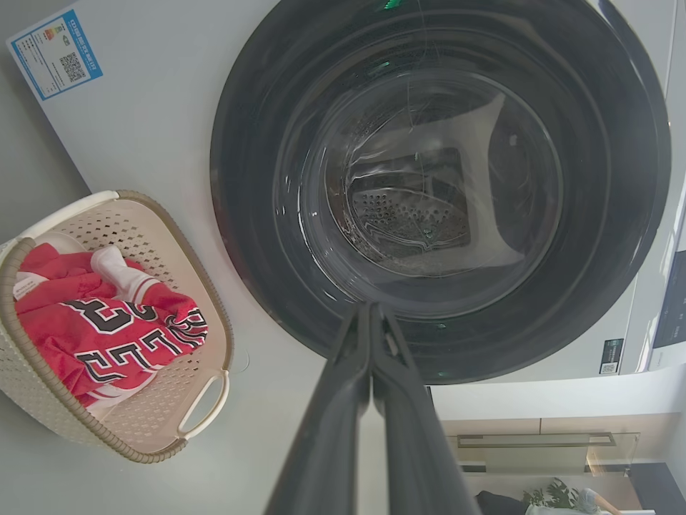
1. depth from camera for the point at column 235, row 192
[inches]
15.8
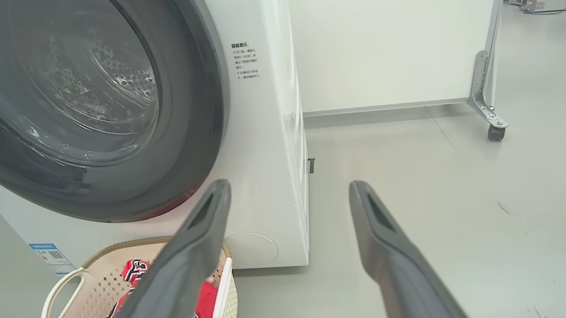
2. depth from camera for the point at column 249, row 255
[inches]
21.6
